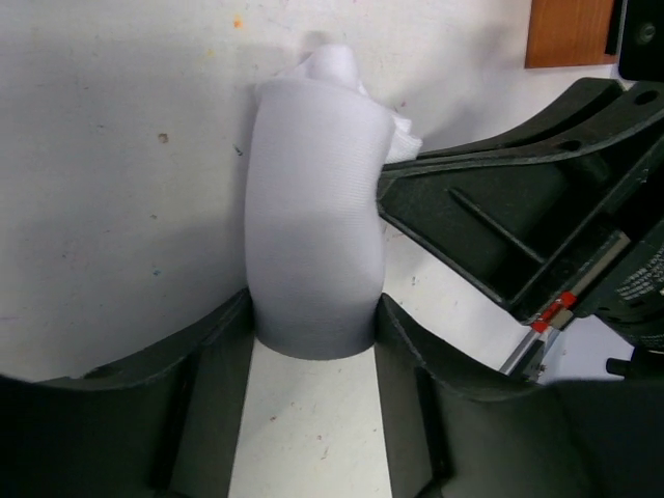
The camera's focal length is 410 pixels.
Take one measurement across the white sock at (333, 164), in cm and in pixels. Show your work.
Actual size ≈ 10.8 cm
Endpoints: (309, 360), (348, 46)
Size in the image = √((348 - 309)² + (360 - 46)²) = 316 px
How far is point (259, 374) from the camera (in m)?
0.17
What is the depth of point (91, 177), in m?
0.10
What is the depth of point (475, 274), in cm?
16.3
